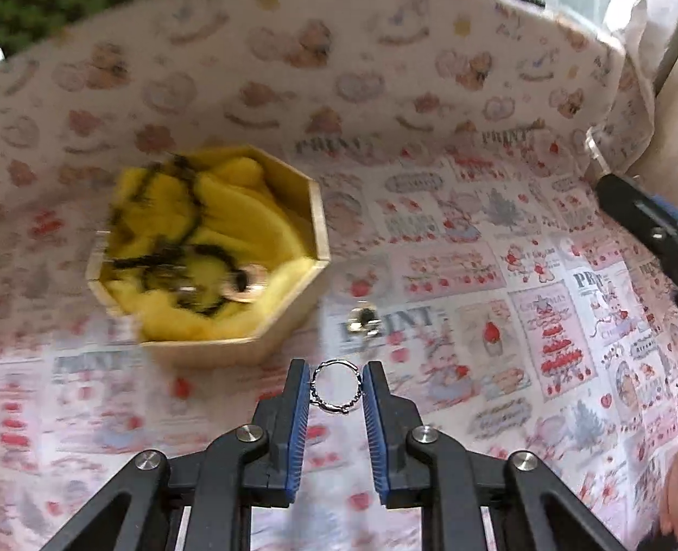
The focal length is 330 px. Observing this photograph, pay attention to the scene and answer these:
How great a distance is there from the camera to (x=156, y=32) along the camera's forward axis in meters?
0.137

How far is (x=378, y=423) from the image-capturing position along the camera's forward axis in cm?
8.4

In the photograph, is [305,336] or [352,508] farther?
[305,336]

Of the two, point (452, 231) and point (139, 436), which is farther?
point (452, 231)

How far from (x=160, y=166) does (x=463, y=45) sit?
0.222 meters

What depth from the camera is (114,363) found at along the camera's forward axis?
0.490 feet

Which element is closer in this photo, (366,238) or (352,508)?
(352,508)

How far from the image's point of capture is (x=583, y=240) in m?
0.233

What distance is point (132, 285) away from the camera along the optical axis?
142 millimetres

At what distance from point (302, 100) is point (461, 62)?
4.92 inches

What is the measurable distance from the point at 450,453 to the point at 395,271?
13.4 centimetres

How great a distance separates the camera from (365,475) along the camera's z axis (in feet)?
0.461

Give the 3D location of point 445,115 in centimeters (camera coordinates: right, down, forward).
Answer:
(9.2, -13.6, 25.2)

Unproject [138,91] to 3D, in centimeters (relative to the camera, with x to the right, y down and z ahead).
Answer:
(-13.3, -12.5, 16.9)

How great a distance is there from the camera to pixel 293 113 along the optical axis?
226 mm

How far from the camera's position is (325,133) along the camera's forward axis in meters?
0.248

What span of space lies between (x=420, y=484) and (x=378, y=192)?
191mm
